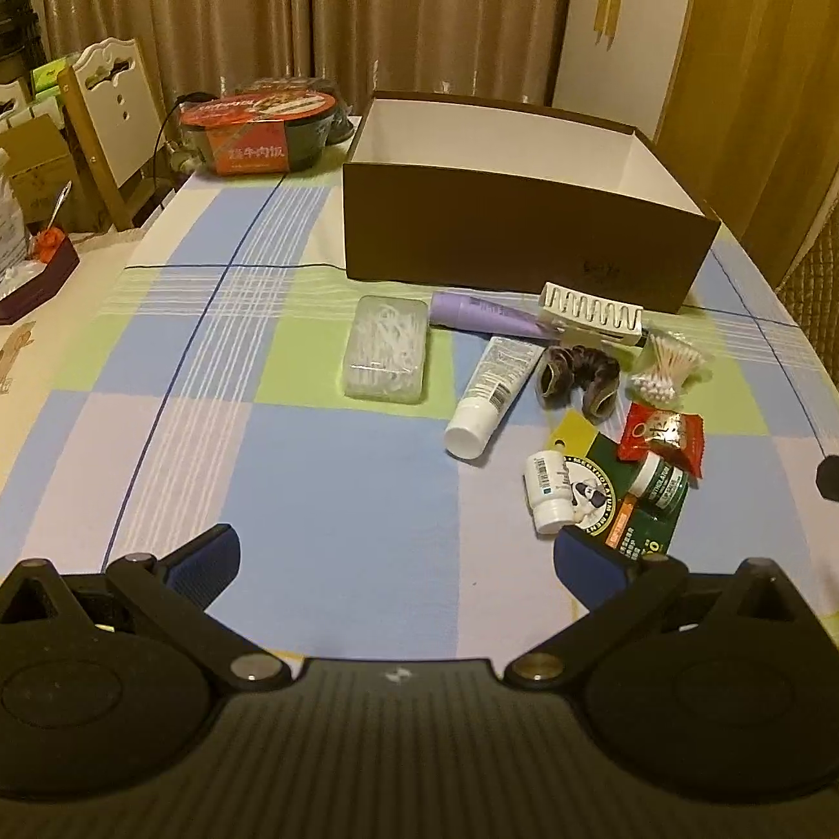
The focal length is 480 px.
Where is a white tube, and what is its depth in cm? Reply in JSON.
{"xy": [506, 365], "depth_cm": 35.1}
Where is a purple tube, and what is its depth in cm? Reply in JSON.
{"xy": [463, 313], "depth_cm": 37.8}
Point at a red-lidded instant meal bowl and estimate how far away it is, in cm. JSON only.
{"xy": [266, 129], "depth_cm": 49.4}
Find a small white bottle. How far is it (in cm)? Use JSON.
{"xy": [545, 473], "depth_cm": 28.0}
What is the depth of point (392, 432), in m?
0.328
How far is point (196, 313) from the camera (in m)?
0.398
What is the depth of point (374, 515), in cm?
28.9
